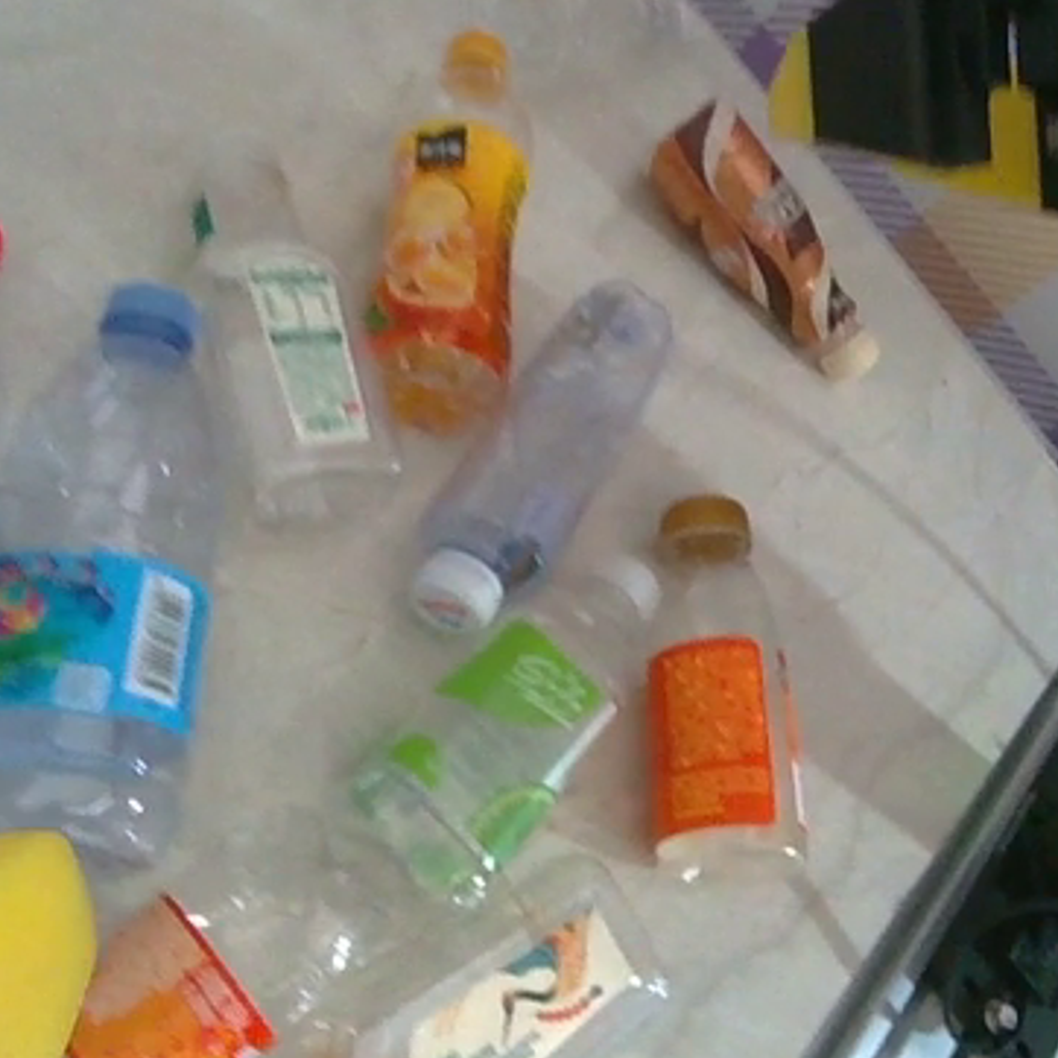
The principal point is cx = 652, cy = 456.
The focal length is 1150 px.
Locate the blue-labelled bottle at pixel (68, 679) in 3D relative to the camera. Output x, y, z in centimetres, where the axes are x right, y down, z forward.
[-15.9, 6.1, 31.1]
